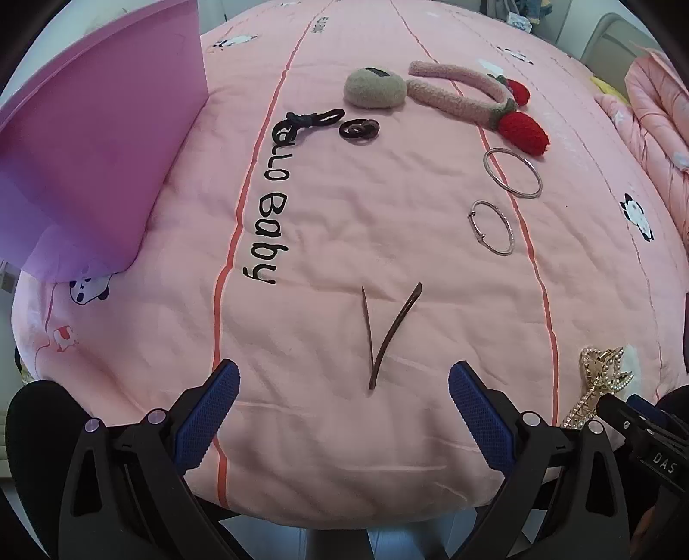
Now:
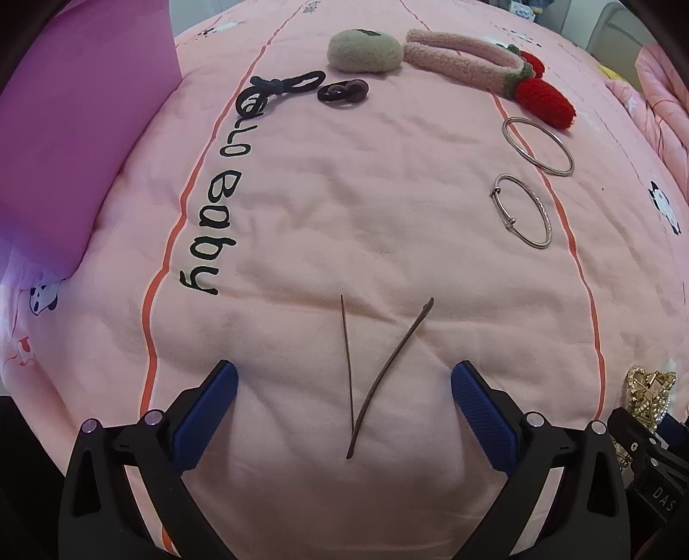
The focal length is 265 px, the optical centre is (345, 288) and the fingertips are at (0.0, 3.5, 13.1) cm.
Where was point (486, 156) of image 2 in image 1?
[467, 187]
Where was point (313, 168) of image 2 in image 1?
[340, 196]
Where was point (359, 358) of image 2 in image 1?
[376, 325]
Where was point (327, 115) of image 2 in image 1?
[347, 150]
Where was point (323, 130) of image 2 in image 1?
[345, 164]
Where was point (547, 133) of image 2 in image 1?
[522, 160]
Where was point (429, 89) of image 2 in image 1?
[427, 125]
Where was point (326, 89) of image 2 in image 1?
[346, 127]
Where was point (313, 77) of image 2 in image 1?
[334, 114]
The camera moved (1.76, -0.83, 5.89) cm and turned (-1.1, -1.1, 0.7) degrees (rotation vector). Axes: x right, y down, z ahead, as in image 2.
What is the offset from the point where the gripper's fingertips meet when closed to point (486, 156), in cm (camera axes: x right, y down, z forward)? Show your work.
In image 1: (467, 187)
Lens distortion: too large to triangulate
Depth ≈ 14.3 cm
Right of the camera ≈ 9.5 cm
Down from the camera ≈ -8.9 cm
Offset = (right, down, depth) − fingertips = (9.5, -8.9, 14.3) − (0.0, 3.5, 13.1) = (9.5, -12.4, 1.2) cm
Would closing now pinch that exact spot? no
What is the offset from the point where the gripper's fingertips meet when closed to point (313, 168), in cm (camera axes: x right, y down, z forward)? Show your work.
In image 1: (340, 196)
Lens distortion: too large to triangulate
Depth ≈ 14.0 cm
Right of the camera ≈ -1.8 cm
Down from the camera ≈ -6.9 cm
Offset = (right, down, depth) − fingertips = (-1.8, -6.9, 14.0) − (0.0, 3.5, 13.1) = (-1.8, -10.4, 0.9) cm
Would closing now pinch that exact spot? no
